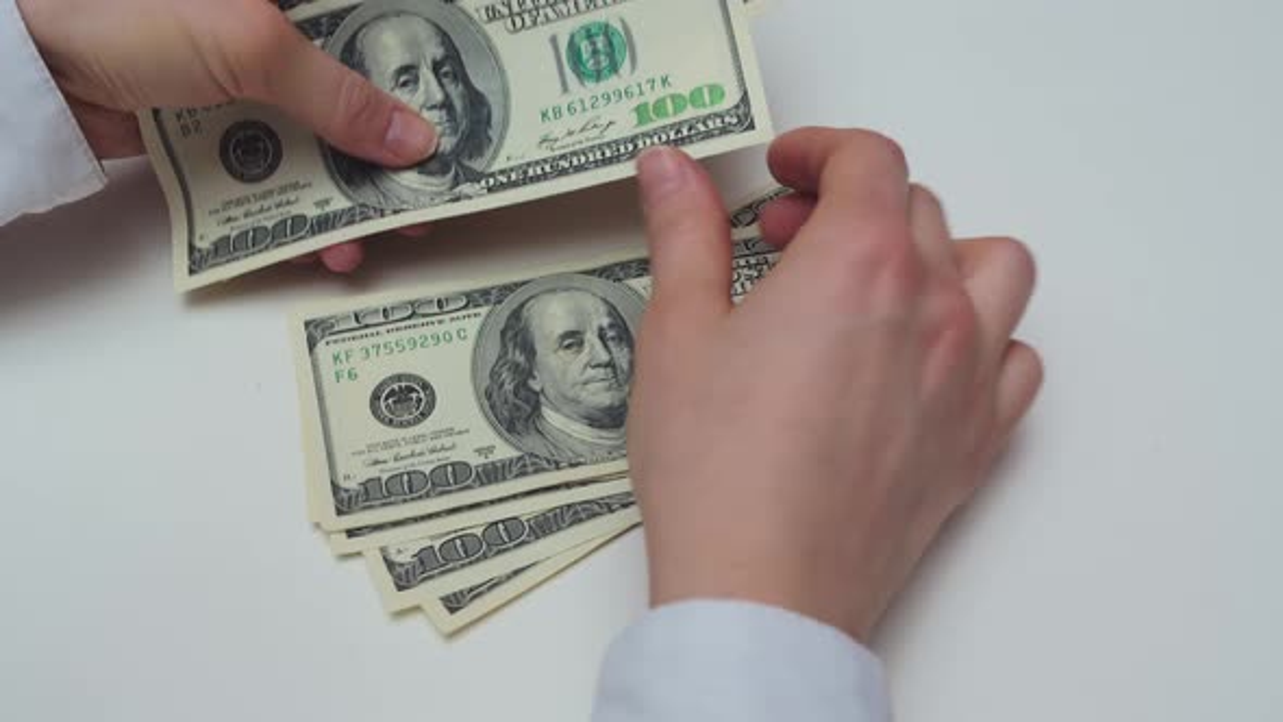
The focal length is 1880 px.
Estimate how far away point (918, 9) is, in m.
0.610
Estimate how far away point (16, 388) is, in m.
0.561
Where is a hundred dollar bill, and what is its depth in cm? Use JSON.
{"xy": [475, 388], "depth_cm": 55.7}
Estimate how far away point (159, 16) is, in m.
0.535
